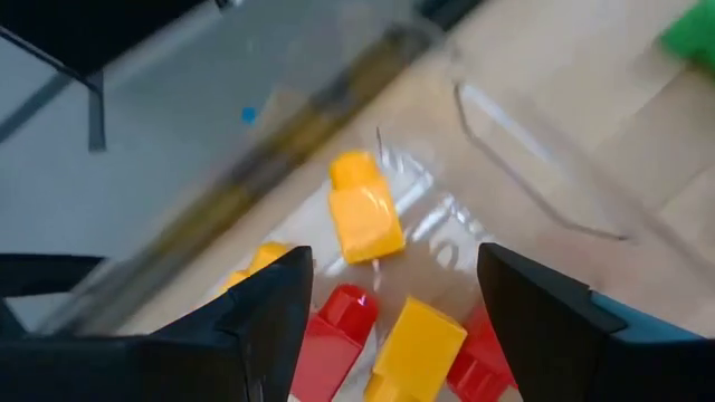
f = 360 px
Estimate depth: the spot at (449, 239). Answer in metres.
0.211 metres
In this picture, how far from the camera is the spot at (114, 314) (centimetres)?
21.5 centimetres
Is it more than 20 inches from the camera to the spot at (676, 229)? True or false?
false
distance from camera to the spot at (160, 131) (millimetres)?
1210 millimetres
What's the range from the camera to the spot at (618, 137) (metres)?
0.210 metres
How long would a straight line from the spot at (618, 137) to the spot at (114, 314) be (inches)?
12.5 inches
